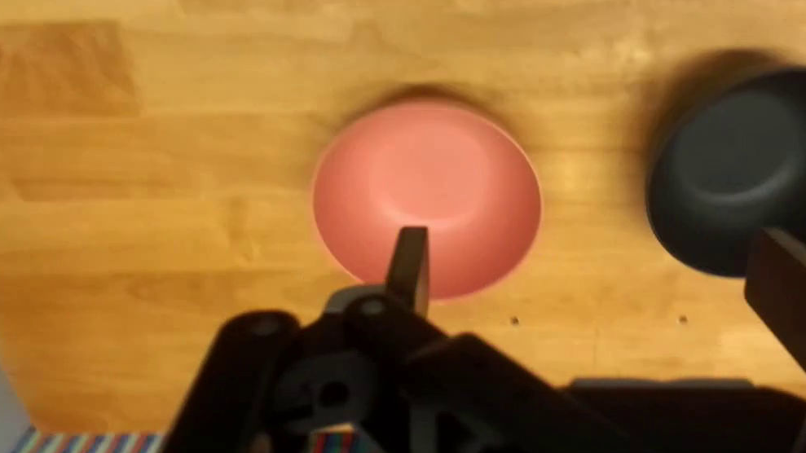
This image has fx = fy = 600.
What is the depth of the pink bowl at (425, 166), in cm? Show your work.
Physical size ~ 17.3 cm
Opposite edges: (315, 171), (538, 223)
Size in the image = sqrt((538 - 315)**2 + (223 - 171)**2) = 229 px
Distance = focal length * physical size / size in the image = 600 * 17.3 / 229 = 45.3 cm
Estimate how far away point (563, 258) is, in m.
0.534
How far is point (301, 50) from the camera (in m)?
0.450
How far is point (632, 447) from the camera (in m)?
0.072
